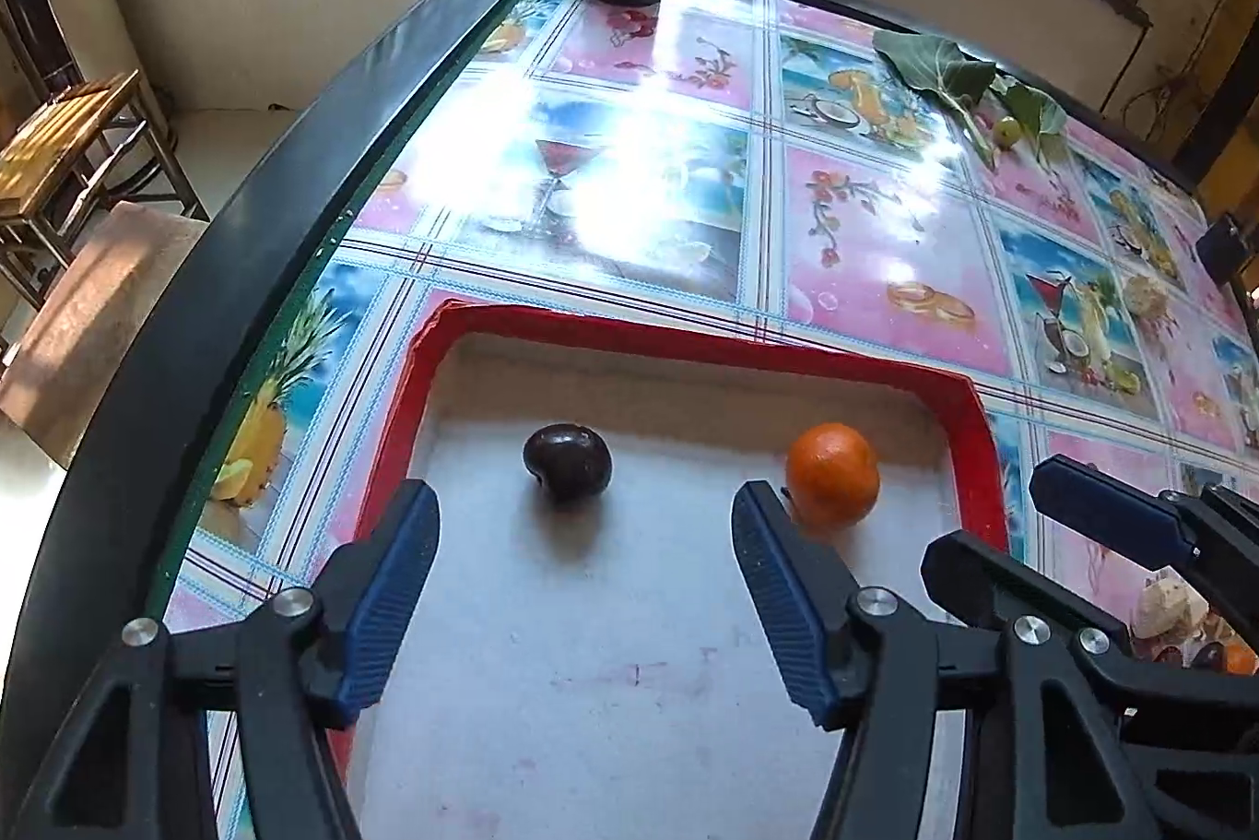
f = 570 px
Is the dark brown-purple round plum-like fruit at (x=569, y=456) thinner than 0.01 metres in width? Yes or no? No
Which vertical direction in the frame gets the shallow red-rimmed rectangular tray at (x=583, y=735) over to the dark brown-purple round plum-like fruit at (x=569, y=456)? Up
